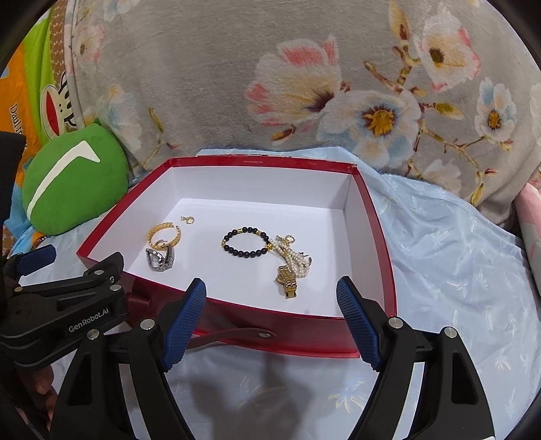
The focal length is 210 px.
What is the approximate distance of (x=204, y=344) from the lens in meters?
0.17

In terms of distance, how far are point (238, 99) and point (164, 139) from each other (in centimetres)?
21.0

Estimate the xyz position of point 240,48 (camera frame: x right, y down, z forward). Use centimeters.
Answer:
(-5.4, -31.1, 26.4)

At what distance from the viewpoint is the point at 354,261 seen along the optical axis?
25.4 cm

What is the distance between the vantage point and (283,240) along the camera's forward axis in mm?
295

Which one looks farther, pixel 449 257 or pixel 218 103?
pixel 218 103

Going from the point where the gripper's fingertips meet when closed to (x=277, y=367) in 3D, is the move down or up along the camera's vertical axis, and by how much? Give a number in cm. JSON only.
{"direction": "down", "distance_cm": 10.0}

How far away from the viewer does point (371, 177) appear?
0.35 metres

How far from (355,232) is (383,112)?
0.25 metres

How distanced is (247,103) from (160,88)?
194 millimetres

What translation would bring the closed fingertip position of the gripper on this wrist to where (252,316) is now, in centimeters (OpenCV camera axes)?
(-1.4, 2.5, 0.6)

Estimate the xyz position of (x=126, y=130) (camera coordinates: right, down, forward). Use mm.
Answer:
(-365, -244, 390)

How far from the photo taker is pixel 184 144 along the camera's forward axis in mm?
426

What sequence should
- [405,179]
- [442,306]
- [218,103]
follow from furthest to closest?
1. [405,179]
2. [218,103]
3. [442,306]

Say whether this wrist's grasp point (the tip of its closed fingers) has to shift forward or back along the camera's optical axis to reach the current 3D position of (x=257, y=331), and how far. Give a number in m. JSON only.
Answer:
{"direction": "forward", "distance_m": 0.022}

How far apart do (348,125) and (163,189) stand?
0.37 metres

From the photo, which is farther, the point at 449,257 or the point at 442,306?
the point at 449,257

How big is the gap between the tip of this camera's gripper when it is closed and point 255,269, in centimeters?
13.9

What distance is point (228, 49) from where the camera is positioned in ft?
0.87

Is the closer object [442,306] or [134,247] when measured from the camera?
[442,306]

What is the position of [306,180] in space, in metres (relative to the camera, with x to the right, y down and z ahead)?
(0.054, -0.074, 0.324)

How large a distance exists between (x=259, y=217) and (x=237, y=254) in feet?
0.27

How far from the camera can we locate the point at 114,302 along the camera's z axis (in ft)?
0.26

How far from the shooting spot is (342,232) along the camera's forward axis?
0.31 metres

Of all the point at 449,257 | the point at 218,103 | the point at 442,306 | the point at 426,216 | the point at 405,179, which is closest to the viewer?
the point at 442,306

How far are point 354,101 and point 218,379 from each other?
0.46 metres

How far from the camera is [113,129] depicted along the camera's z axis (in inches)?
15.12
